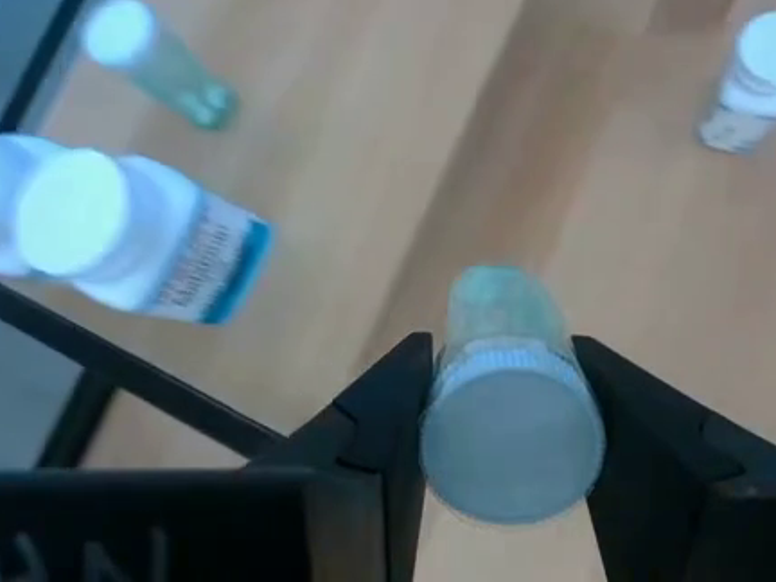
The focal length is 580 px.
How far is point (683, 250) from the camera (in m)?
0.363
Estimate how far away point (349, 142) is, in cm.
25.1
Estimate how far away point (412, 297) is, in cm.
38.7
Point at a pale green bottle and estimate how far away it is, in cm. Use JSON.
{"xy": [500, 383], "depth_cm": 7.7}
